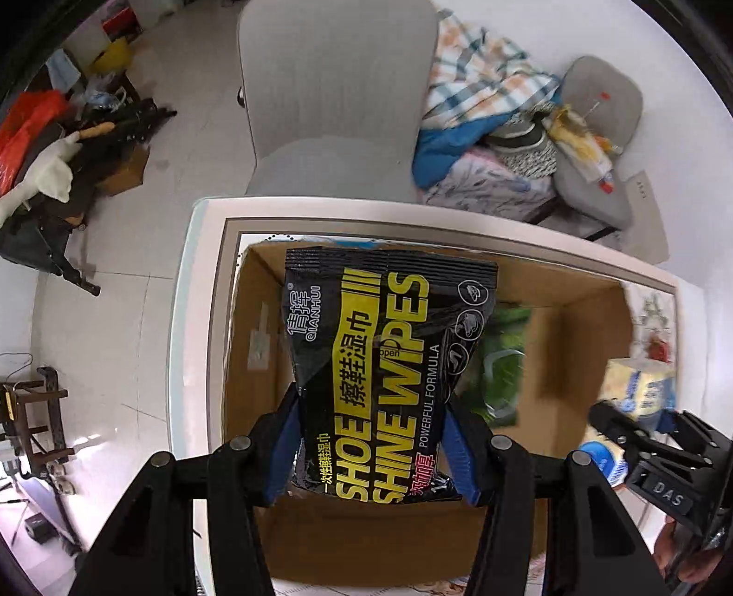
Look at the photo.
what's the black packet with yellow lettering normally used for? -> wiping and shining shoes
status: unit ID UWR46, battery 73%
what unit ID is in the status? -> UWR46
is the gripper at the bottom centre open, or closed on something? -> closed on a packet
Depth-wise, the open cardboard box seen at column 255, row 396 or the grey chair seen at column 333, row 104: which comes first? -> The open cardboard box.
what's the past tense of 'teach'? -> taught
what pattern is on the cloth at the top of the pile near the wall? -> It has a plaid check pattern on a white background.
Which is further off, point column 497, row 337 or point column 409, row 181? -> Point column 409, row 181.
